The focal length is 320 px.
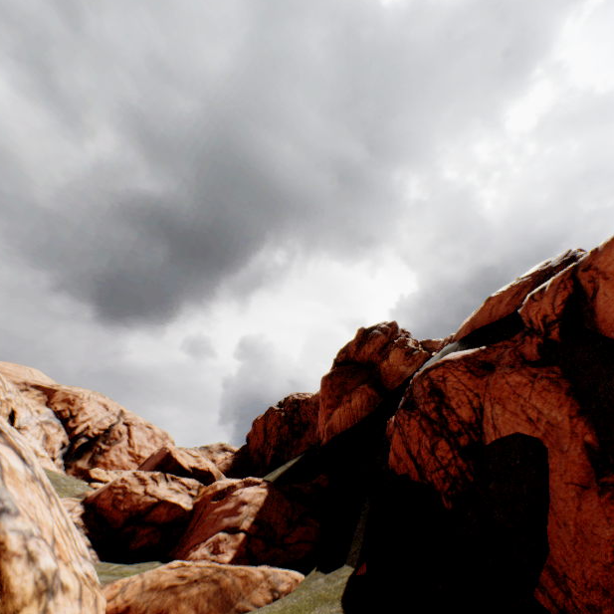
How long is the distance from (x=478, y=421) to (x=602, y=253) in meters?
6.07

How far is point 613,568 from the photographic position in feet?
19.1

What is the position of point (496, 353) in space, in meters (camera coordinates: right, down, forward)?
(6.82, 1.70, 11.54)

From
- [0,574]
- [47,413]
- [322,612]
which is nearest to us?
[0,574]

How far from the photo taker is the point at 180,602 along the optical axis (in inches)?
382

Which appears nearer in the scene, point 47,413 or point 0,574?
point 0,574

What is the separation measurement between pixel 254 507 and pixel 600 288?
1718 cm

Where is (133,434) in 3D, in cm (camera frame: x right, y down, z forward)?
(-3483, 2575, 6404)

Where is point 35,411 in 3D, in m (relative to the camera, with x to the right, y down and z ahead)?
(-42.68, 16.51, 49.86)

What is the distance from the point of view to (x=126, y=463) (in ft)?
198

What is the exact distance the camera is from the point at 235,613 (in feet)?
32.1

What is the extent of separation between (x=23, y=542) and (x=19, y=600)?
56cm

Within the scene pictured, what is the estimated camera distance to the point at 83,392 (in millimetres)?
58150

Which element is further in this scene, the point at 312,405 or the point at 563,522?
the point at 312,405

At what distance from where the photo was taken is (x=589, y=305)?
29.6 ft

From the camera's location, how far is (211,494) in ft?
65.7

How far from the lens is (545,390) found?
878 cm

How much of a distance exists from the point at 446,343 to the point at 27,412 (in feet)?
193

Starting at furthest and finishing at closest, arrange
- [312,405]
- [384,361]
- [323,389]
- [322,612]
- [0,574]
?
[312,405] → [323,389] → [384,361] → [322,612] → [0,574]

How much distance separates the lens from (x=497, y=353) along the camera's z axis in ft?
37.7

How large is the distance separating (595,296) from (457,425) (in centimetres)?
558

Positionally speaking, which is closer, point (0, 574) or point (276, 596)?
point (0, 574)

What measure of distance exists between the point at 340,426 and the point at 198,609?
60.6 ft
